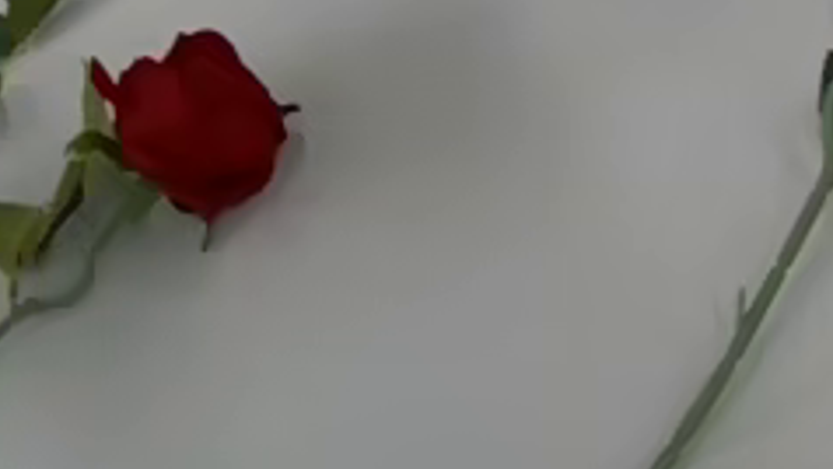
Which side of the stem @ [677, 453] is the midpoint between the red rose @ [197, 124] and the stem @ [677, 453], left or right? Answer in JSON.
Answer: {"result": "left"}
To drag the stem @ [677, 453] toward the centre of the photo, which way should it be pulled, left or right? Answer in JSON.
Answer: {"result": "left"}
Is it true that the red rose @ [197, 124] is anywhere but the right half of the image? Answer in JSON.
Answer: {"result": "yes"}
